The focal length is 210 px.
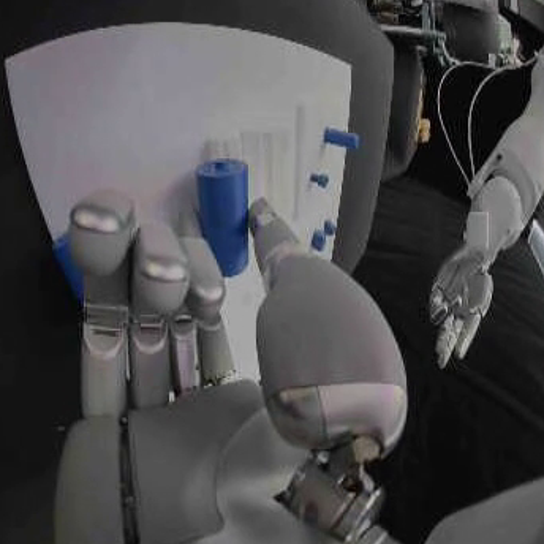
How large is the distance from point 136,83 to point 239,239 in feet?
0.314

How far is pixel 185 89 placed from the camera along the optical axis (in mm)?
102

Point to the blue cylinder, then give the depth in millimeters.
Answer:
(225, 214), 117 millimeters

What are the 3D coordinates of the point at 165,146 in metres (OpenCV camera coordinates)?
(-0.062, -0.060, 0.106)

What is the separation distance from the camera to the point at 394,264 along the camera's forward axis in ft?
4.238

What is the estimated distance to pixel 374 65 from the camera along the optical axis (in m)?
0.341

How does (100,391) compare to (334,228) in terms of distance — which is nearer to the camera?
(100,391)

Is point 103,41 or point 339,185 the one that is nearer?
point 103,41

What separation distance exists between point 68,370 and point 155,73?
0.168 meters

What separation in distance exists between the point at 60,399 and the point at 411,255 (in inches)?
68.24

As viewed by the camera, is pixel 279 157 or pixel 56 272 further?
pixel 279 157

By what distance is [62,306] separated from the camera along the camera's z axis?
0.086 m

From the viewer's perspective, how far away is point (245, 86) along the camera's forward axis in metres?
0.134

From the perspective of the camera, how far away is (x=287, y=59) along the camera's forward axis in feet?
0.512

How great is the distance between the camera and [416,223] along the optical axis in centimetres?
170.1

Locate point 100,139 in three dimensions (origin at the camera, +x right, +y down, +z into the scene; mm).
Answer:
(-85, -54, 75)

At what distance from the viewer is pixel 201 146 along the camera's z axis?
125mm

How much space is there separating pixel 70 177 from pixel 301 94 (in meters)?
0.206
